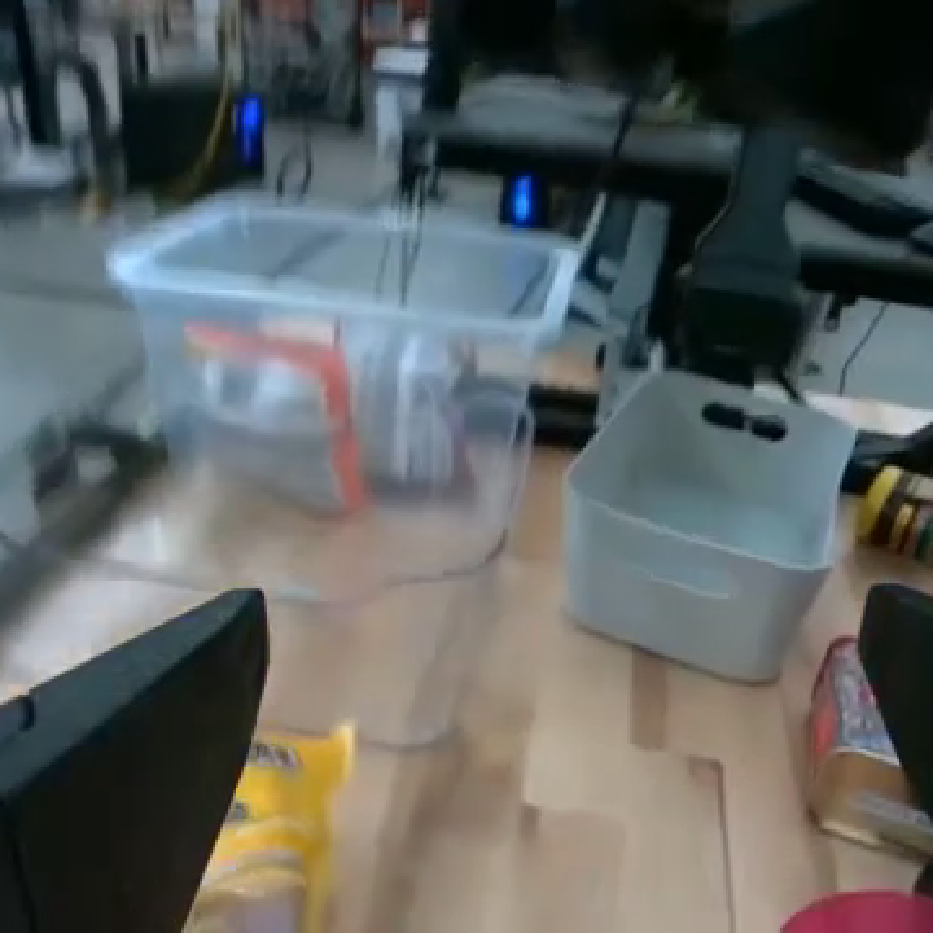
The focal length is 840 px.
What's the distance between the gripper's fingertips and the yellow snack packet located at (268, 882)?
(A) 0.10 metres (B) 0.21 metres
Answer: B
